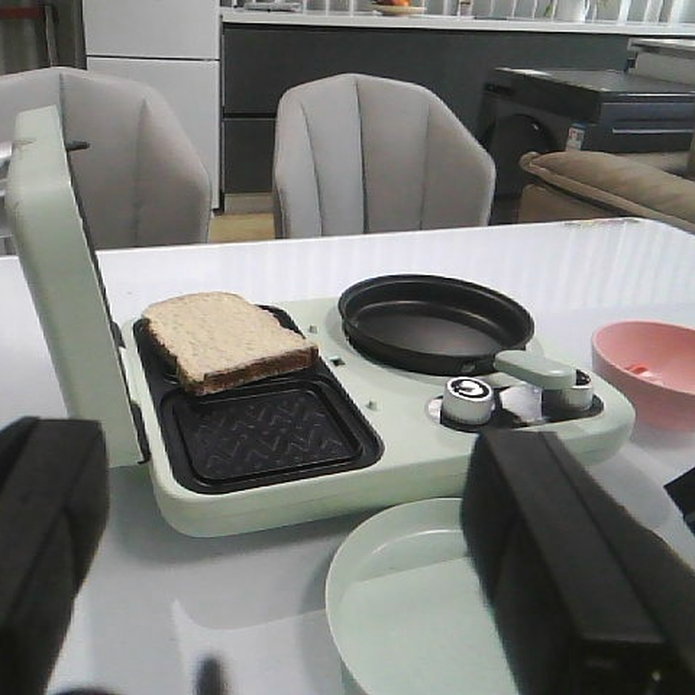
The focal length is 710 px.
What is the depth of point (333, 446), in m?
0.461
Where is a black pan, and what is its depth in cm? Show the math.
Location: (427, 325)
Edge pixels: (343, 325), (533, 325)
Apparent size = 533 - 343 = 190 px
Actual size: about 16.5 cm
Depth = focal length * actual size / apparent size = 710 * 16.5 / 190 = 61.7 cm
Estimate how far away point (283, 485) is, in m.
0.419
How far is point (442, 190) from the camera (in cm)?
146.0
